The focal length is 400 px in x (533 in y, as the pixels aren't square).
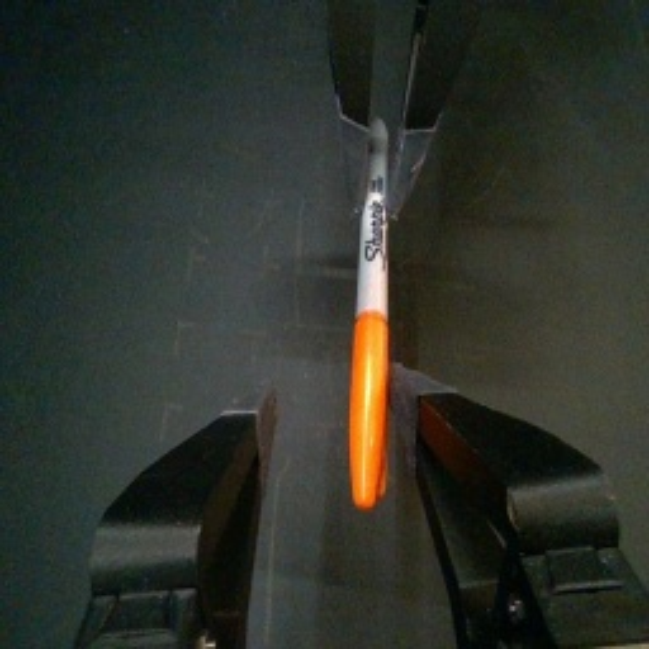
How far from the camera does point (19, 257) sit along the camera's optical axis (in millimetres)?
264

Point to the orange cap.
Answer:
[368, 406]

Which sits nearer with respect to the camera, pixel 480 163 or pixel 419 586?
pixel 419 586

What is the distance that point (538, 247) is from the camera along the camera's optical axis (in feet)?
0.817

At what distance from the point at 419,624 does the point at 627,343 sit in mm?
170

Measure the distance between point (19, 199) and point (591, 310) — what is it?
38.5cm

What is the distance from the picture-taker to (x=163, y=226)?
26.9cm

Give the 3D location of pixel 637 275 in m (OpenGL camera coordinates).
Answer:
(0.194, 0.025, -0.243)

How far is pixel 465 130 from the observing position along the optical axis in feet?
0.896

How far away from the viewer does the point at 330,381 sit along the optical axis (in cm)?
23.8

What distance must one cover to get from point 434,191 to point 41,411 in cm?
26.5

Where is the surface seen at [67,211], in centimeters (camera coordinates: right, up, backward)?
(-17.9, 6.1, -27.4)

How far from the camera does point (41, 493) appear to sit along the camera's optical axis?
8.74 inches

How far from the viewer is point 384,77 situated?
0.917ft

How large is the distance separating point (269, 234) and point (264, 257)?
13mm

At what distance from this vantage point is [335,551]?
0.212 metres

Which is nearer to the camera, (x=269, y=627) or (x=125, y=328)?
(x=269, y=627)

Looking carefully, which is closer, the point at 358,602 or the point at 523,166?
the point at 358,602
